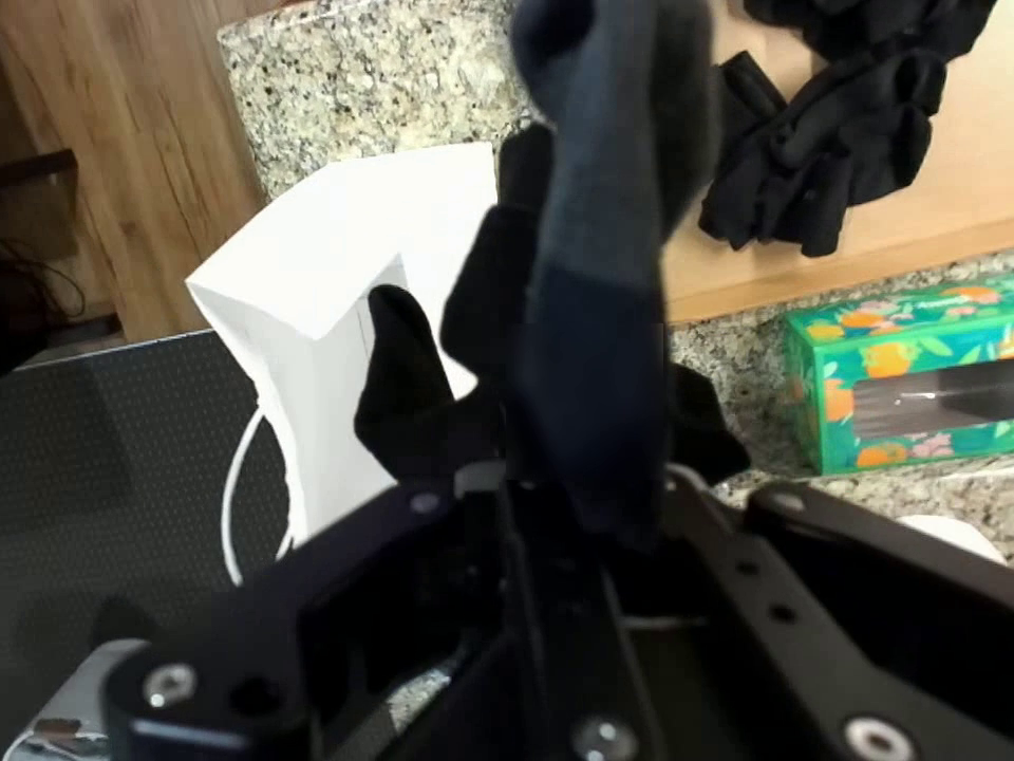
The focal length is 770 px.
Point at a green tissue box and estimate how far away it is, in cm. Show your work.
Location: (937, 373)
Edges: (932, 289), (954, 456)
Apparent size = sqrt((954 - 932)^2 + (456 - 289)^2) = 168 px
True size: about 13.9 cm
Distance from the camera = focal length * true size / apparent size = 770 * 13.9 / 168 = 63.7 cm
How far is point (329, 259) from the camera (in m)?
0.46
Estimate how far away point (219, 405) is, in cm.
179.7
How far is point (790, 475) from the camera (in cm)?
69.1
